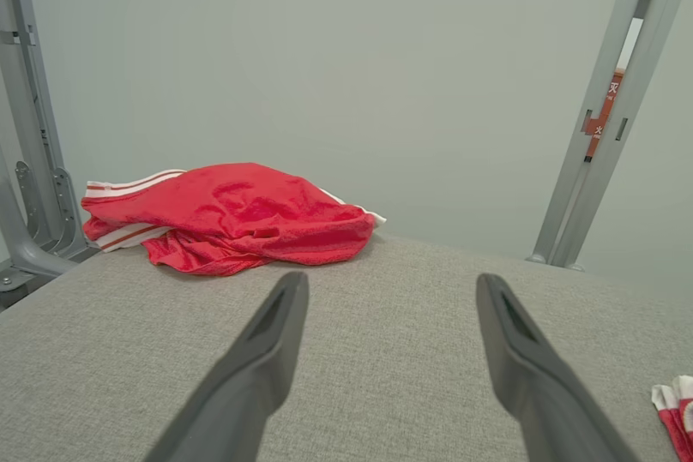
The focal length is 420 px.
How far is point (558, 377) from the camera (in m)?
0.08
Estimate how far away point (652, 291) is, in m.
0.45
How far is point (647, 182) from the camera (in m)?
0.67
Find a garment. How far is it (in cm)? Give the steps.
Pixel: (220, 219)
Opposite edges: (86, 235), (353, 205)
Size in pixels = √((353 - 86)² + (235 - 205)²) = 269 px
Real size ≈ 26.1 cm
Depth = focal length × real size / size in pixels = 420 × 26.1 / 269 = 40.8 cm
